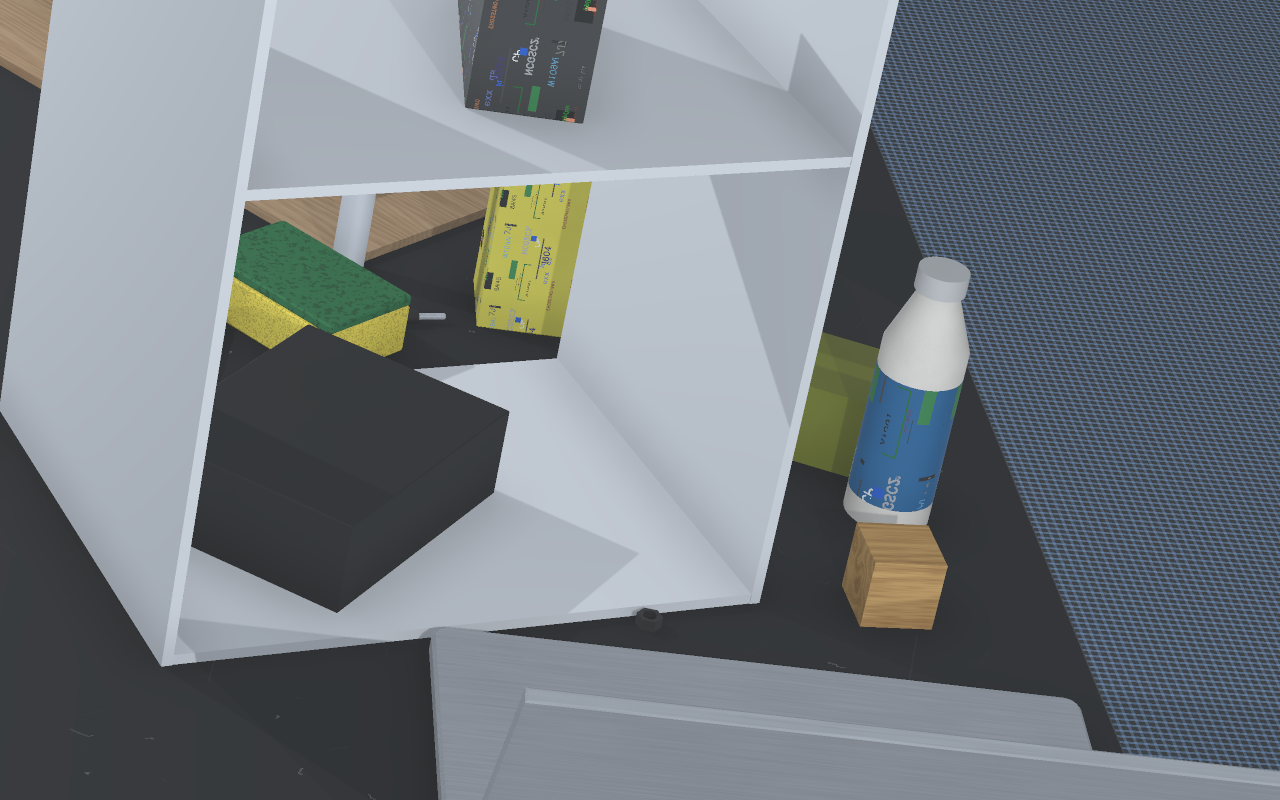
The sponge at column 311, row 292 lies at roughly 2.66 m from the camera.
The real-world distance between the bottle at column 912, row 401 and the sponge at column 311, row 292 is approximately 0.36 m.
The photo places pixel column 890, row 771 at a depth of 2.08 m.
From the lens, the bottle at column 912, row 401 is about 2.57 m away.
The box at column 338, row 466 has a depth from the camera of 2.45 m.
